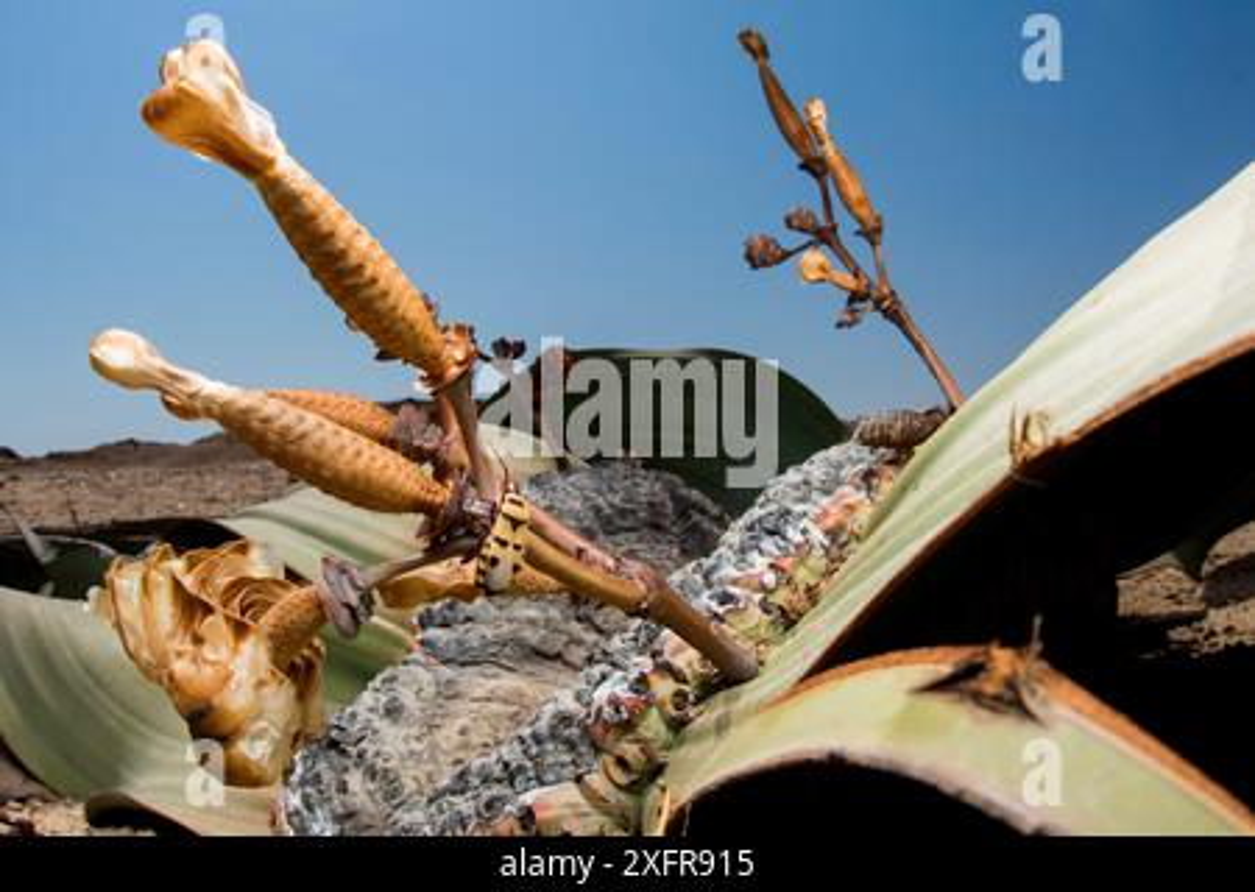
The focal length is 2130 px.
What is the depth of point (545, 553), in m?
0.41
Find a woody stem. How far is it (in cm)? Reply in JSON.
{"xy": [645, 606], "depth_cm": 41.7}
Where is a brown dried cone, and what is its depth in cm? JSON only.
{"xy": [274, 430], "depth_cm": 38.2}
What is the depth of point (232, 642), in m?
0.42
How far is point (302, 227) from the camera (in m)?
0.37
